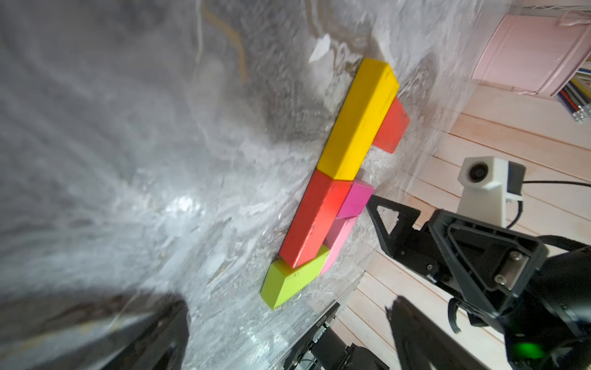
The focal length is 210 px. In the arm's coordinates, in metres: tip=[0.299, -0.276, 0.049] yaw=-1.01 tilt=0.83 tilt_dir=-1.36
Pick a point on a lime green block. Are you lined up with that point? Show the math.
Lime green block: pixel (286, 280)
Going straight down, the gripper lands at: (244, 257)
Gap right in the picture ≈ 0.017 m
Gap up in the picture ≈ -0.031 m
Picture right, in the arm's axes = (cos(yaw), sin(yaw)) = (cos(-1.01), sin(-1.01)) = (0.532, -0.847)
Picture up, in the arm's axes = (-sin(yaw), cos(yaw)) = (0.847, 0.532)
Move = gap right · picture right + gap up · picture up = 0.017 · (0.532, -0.847) + (-0.031) · (0.847, 0.532) = (-0.017, -0.031) m
Goal = tip + move = (0.299, -0.276) + (-0.017, -0.031) = (0.282, -0.307) m
Length of the move = √((-0.017)² + (-0.031)²) = 0.035 m
Lined up (within 0.02 m)? 0.035 ≥ 0.02, so no
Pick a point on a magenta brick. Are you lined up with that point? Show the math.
Magenta brick: pixel (362, 190)
Going straight down, the gripper lands at: (244, 257)
Gap right in the picture ≈ 0.097 m
Gap up in the picture ≈ -0.007 m, after correcting for the viewing angle (in raw pixels, the point is above the landing spot)
Picture right, in the arm's axes = (cos(yaw), sin(yaw)) = (cos(-1.01), sin(-1.01)) = (0.532, -0.847)
Picture up, in the arm's axes = (-sin(yaw), cos(yaw)) = (0.847, 0.532)
Move = gap right · picture right + gap up · picture up = 0.097 · (0.532, -0.847) + (-0.007) · (0.847, 0.532) = (0.046, -0.086) m
Goal = tip + move = (0.299, -0.276) + (0.046, -0.086) = (0.345, -0.362) m
Length of the move = √(0.046² + (-0.086)²) = 0.098 m
Lined up (within 0.02 m)? 0.098 ≥ 0.02, so no
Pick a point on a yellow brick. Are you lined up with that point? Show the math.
Yellow brick: pixel (374, 86)
Going straight down, the gripper lands at: (244, 257)
Gap right in the picture ≈ 0.079 m
Gap up in the picture ≈ 0.068 m
Picture right, in the arm's axes = (cos(yaw), sin(yaw)) = (cos(-1.01), sin(-1.01)) = (0.532, -0.847)
Picture up, in the arm's axes = (-sin(yaw), cos(yaw)) = (0.847, 0.532)
Move = gap right · picture right + gap up · picture up = 0.079 · (0.532, -0.847) + 0.068 · (0.847, 0.532) = (0.100, -0.031) m
Goal = tip + move = (0.299, -0.276) + (0.100, -0.031) = (0.399, -0.307) m
Length of the move = √(0.100² + (-0.031)²) = 0.105 m
Lined up (within 0.02 m)? 0.105 ≥ 0.02, so no
